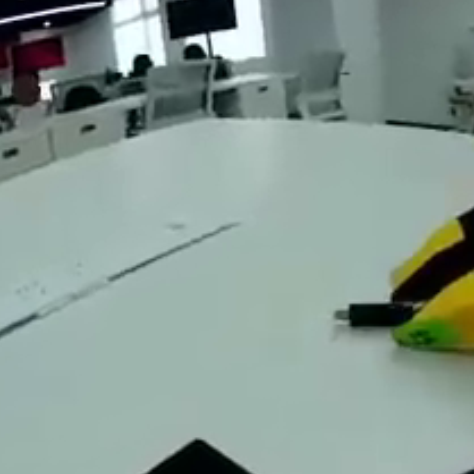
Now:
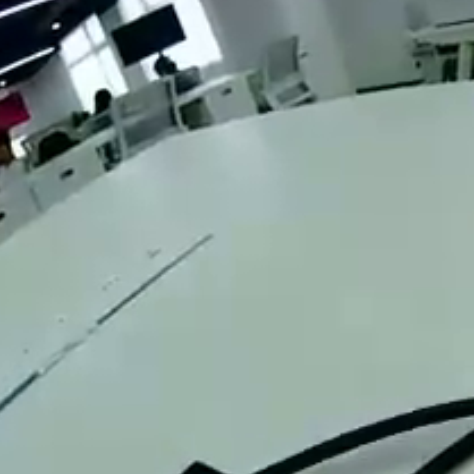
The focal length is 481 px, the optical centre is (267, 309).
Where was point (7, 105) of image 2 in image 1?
[46, 46]
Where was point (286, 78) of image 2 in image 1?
[323, 91]
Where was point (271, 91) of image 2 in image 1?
[304, 100]
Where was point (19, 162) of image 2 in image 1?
[43, 104]
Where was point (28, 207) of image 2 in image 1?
[42, 151]
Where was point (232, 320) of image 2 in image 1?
[248, 310]
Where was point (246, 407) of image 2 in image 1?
[253, 396]
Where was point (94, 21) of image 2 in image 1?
out of view
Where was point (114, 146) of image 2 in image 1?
[140, 113]
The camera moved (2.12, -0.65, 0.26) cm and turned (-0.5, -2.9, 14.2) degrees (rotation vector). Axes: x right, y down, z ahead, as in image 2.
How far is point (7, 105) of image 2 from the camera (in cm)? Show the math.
Match in image 1: (46, 46)
Lens distortion: too large to triangulate
Depth ~ 429.1 cm
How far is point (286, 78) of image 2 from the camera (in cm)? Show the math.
Match in image 1: (323, 91)
Lens distortion: too large to triangulate
Depth ~ 341.8 cm
